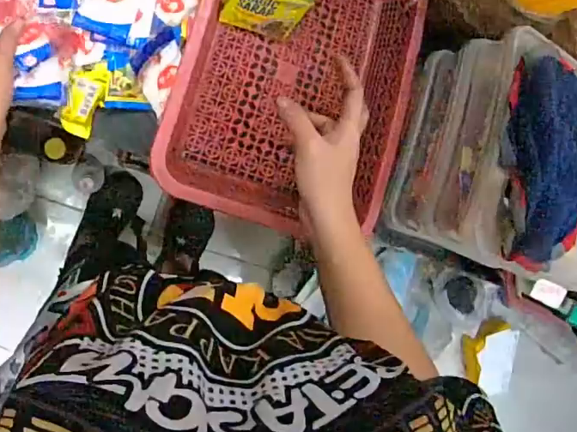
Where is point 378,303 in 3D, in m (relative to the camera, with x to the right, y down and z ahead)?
(0.071, 0.066, 0.396)

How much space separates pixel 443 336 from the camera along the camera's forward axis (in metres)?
1.210

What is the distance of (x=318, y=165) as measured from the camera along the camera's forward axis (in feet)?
1.315

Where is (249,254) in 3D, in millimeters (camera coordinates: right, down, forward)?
(-89, 90, 1245)

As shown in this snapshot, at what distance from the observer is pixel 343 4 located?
531mm

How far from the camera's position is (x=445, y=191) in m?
0.445

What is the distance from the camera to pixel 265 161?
0.522 metres

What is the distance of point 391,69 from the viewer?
20.16 inches

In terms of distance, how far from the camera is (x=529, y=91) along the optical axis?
373 mm

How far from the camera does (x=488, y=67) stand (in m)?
0.416

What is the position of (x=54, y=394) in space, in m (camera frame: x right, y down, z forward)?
(-0.092, 0.079, 0.199)

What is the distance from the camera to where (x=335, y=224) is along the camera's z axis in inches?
15.75
